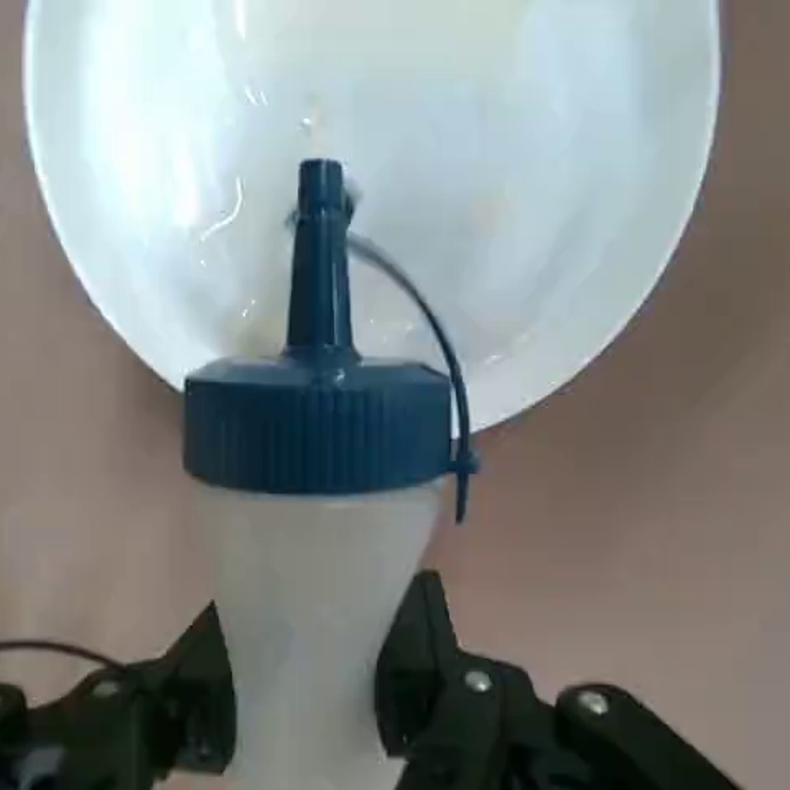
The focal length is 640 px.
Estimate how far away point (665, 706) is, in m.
0.333
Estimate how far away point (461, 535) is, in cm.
26.0
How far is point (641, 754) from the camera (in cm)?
8.7
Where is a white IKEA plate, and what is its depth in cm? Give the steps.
Pixel: (522, 140)
Endpoints: (51, 213), (688, 213)
Size in the image = 688 − 51 = 637 px
True size ≈ 18.0 cm
Distance from the camera = focal length × true size / size in the image = 640 × 18.0 / 637 = 18.1 cm
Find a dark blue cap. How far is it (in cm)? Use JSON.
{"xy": [318, 418], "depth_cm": 9.5}
